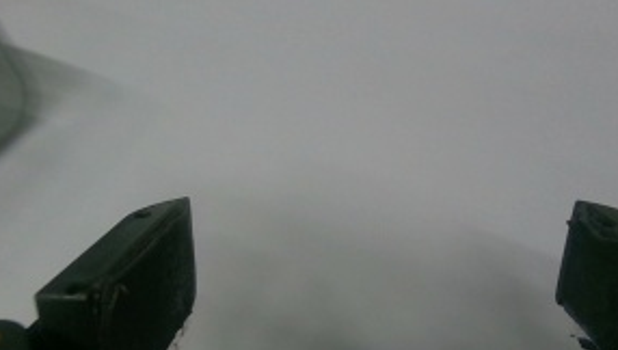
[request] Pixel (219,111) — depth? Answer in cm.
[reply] 17.8 cm
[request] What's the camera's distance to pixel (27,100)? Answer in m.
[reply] 0.172 m
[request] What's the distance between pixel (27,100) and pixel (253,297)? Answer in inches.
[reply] 4.4 in
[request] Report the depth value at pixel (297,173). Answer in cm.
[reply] 15.7 cm
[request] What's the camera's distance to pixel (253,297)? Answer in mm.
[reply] 130 mm
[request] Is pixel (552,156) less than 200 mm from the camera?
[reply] yes
